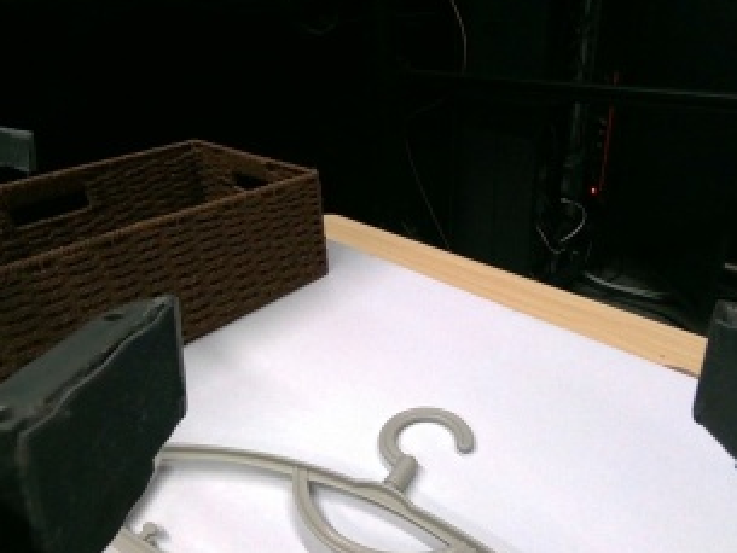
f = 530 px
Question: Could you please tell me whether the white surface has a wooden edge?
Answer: Yes, a light wooden edge runs along the far side of the white surface.

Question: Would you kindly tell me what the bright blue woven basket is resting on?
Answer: The basket is brown, not blue; it rests on the white surface.

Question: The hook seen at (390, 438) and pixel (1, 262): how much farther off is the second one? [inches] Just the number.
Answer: 8.7

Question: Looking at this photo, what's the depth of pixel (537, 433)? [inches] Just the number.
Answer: 14.6

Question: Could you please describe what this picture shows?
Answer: A brown woven basket and a grey plastic clothes hanger lie on a white surface with a wooden edge, with dark gripper fingers at the sides and a dark background with some cables.

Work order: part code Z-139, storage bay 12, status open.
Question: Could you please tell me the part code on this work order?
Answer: The part code on the work order is Z-139.

